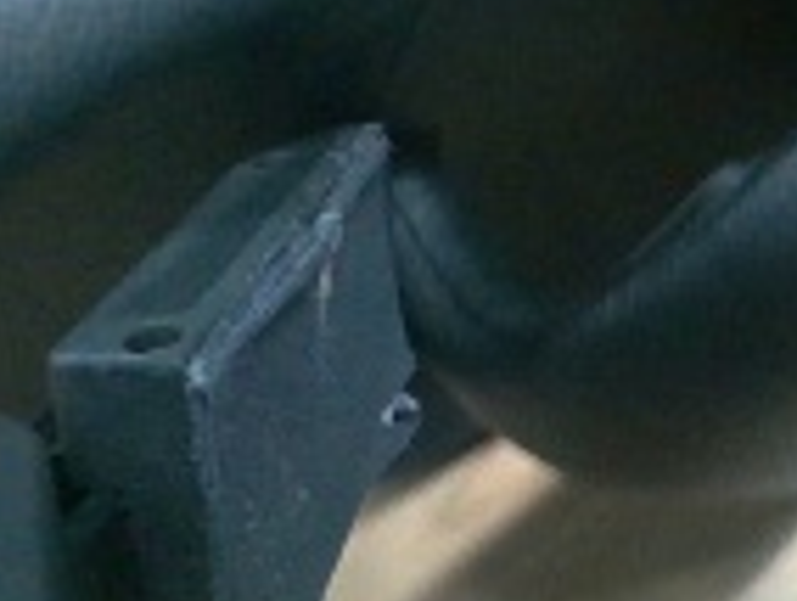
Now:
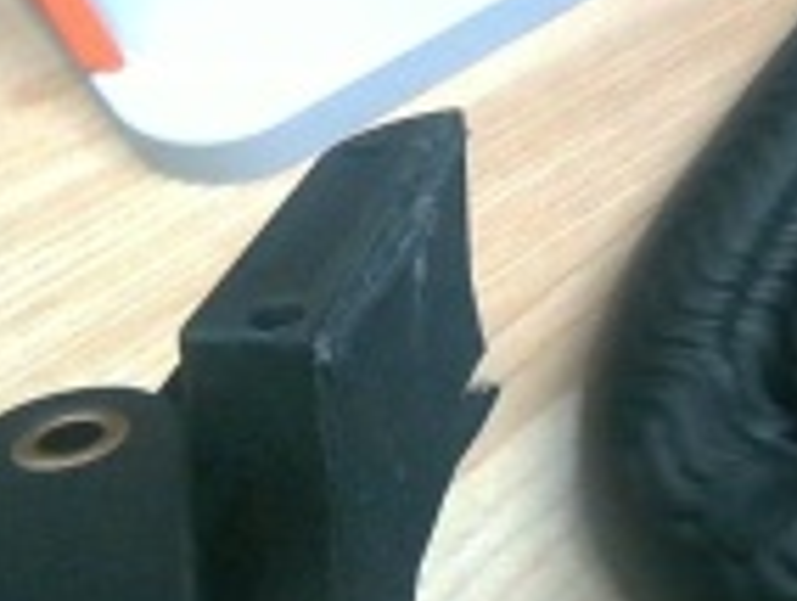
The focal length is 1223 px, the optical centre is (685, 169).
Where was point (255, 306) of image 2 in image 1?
on the gripper
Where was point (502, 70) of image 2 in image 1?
out of view
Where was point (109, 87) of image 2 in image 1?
out of view
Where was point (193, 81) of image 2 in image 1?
out of view
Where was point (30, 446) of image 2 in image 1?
on the gripper
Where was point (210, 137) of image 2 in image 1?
out of view
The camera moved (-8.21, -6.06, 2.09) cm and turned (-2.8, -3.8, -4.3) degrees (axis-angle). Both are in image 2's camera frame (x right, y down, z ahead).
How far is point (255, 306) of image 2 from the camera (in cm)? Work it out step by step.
Match in image 1: it moves with the camera, so can't triangulate
Estimated depth ≈ 7.5 cm
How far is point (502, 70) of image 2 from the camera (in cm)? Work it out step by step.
Match in image 1: out of view, so can't triangulate
Estimated depth ≈ 24.2 cm
